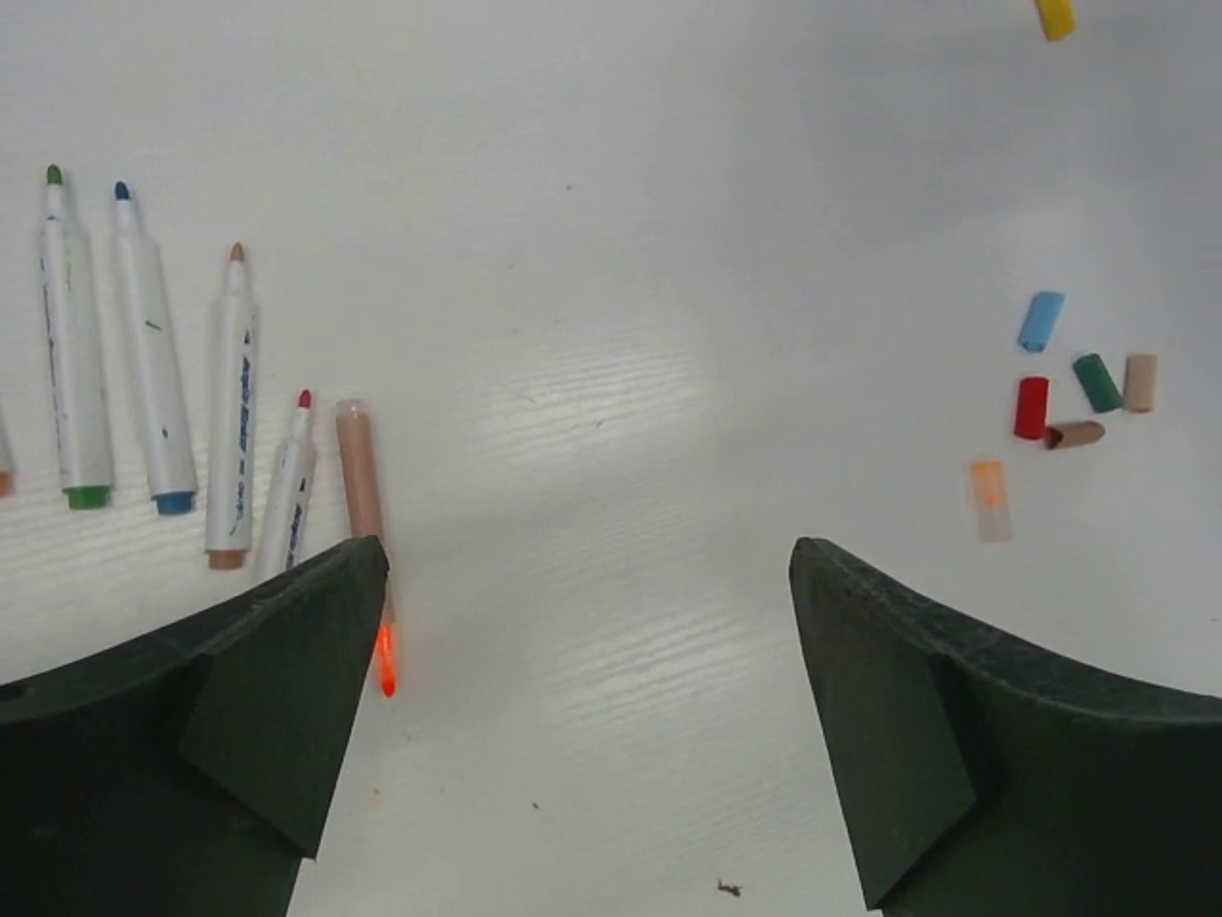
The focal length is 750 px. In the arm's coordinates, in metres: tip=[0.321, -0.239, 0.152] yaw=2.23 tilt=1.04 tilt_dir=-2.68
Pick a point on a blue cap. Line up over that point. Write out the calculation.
Blue cap: pixel (172, 505)
Where the gripper would land: (483, 552)
Gap right in the picture ≈ -0.105 m
Gap up in the picture ≈ 0.015 m
Picture right, in the arm's axes = (cos(yaw), sin(yaw)) = (cos(2.23), sin(2.23)) = (-0.612, 0.790)
Picture up, in the arm's axes = (-sin(yaw), cos(yaw)) = (-0.790, -0.612)
Move = gap right × picture right + gap up × picture up = -0.105 × (-0.612, 0.790) + 0.015 × (-0.790, -0.612) = (0.052, -0.092) m
Goal = tip + move = (0.321, -0.239) + (0.052, -0.092) = (0.373, -0.331) m
Distance to move = √(0.052² + (-0.092)²) = 0.106 m
Lined up to begin with (within 0.02 m)? 0.106 ≥ 0.02, so no
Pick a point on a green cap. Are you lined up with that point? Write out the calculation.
Green cap: pixel (83, 497)
Where the gripper would land: (483, 552)
Gap right in the picture ≈ -0.130 m
Gap up in the picture ≈ 0.017 m
Picture right, in the arm's axes = (cos(yaw), sin(yaw)) = (cos(2.23), sin(2.23)) = (-0.612, 0.790)
Picture up, in the arm's axes = (-sin(yaw), cos(yaw)) = (-0.790, -0.612)
Move = gap right × picture right + gap up × picture up = -0.130 × (-0.612, 0.790) + 0.017 × (-0.790, -0.612) = (0.066, -0.113) m
Goal = tip + move = (0.321, -0.239) + (0.066, -0.113) = (0.387, -0.352) m
Distance to move = √(0.066² + (-0.113)²) = 0.131 m
Lined up (within 0.02 m)? 0.131 ≥ 0.02, so no
